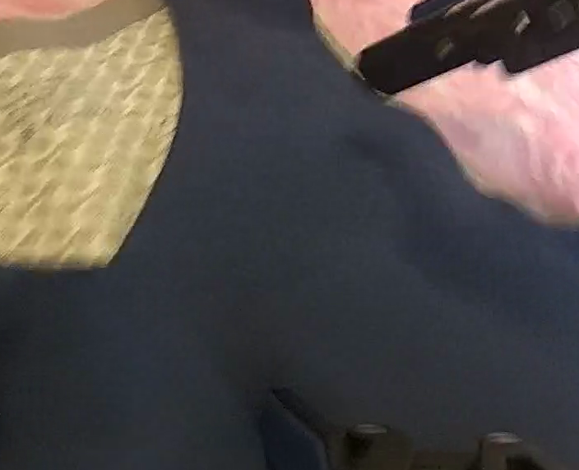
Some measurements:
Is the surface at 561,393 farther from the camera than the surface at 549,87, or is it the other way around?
My answer is the surface at 549,87.
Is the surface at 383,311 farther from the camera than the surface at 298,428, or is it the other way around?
My answer is the surface at 383,311.
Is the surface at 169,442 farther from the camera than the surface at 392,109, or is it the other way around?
My answer is the surface at 392,109.
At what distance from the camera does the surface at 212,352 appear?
Roughly 15 cm.
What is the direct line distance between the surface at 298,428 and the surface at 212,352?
About 5 cm.
